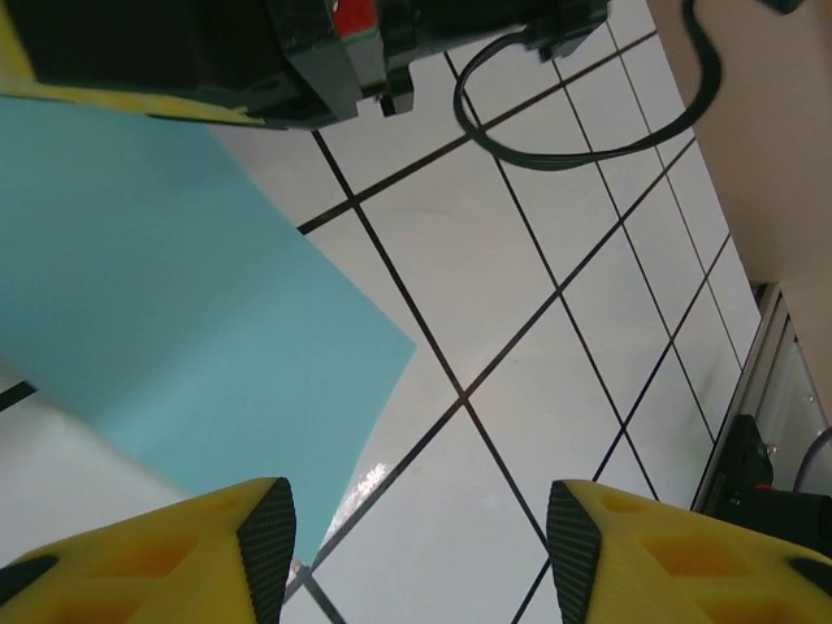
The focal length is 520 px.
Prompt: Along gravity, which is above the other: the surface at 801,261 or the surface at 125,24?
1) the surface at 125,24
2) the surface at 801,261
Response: 1

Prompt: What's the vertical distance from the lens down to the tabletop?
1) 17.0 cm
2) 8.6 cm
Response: 1

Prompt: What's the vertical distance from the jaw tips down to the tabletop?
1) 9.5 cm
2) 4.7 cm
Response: 1

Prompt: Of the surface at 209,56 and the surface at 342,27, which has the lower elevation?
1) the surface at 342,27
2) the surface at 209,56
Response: 2

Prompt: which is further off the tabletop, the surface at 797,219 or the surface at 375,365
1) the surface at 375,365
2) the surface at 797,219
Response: 2

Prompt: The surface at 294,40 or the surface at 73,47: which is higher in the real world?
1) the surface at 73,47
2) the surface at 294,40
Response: 2

